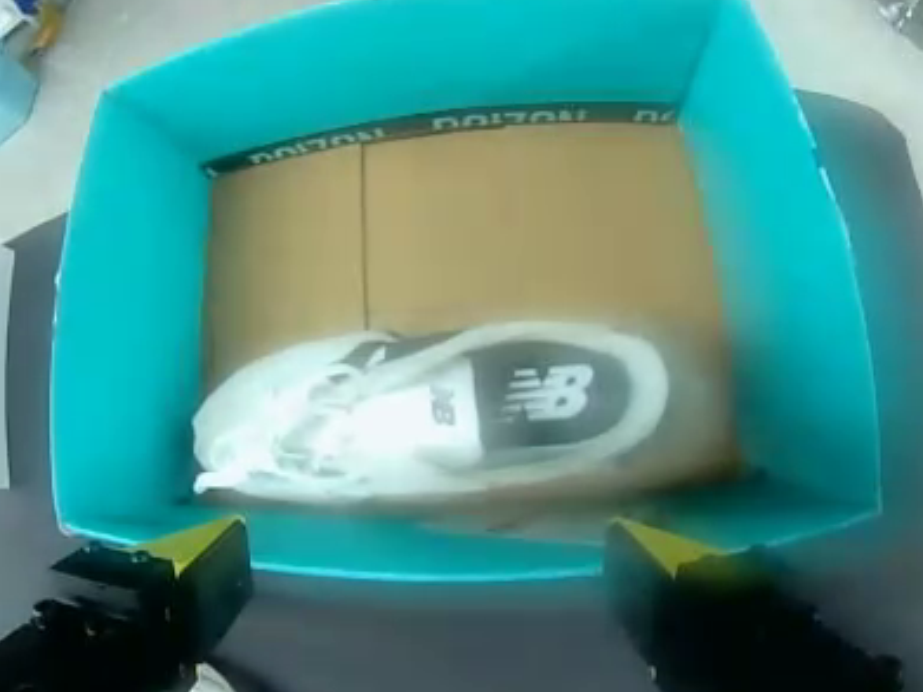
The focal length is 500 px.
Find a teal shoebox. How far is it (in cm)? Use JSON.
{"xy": [619, 43], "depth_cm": 25.4}
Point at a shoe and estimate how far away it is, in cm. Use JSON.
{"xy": [362, 416], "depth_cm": 24.4}
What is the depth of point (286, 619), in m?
0.331
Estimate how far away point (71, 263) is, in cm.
23.3
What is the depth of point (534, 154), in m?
0.344
